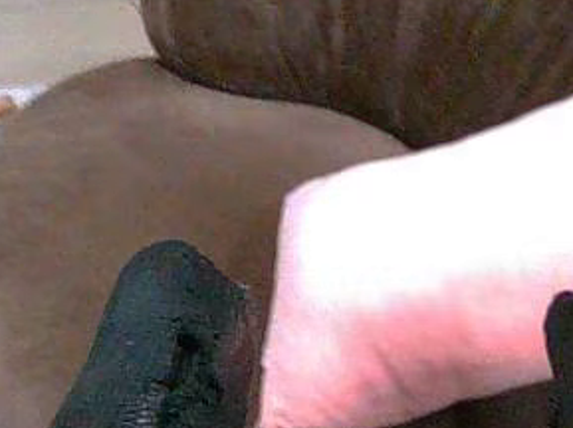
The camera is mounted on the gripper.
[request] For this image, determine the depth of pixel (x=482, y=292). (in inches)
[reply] 19.6
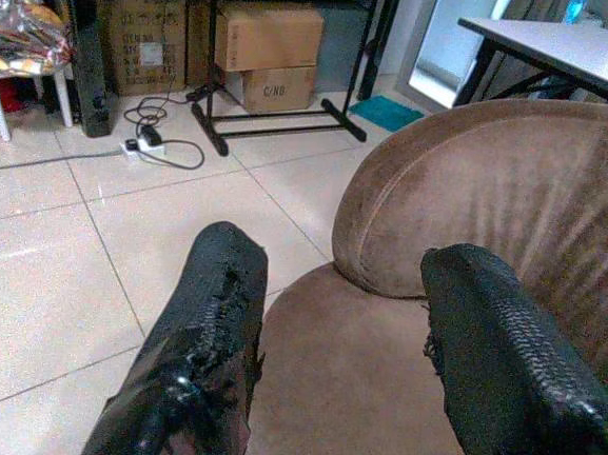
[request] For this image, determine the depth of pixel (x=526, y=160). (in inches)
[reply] 25.0
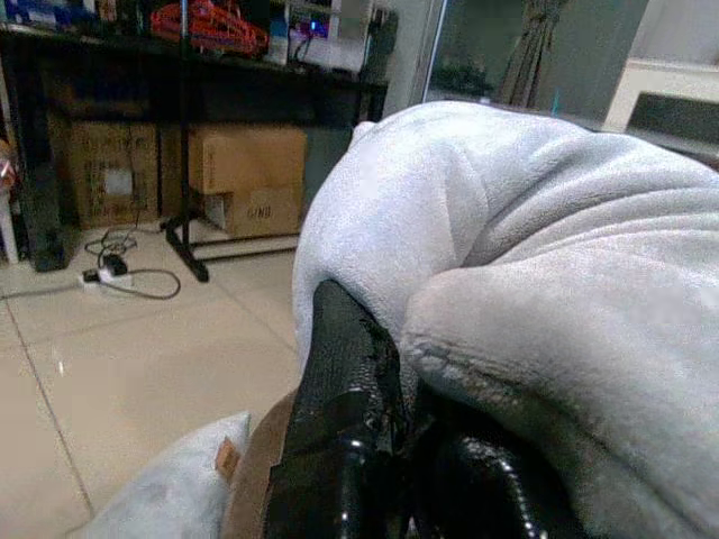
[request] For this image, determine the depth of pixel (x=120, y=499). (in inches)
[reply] 19.8
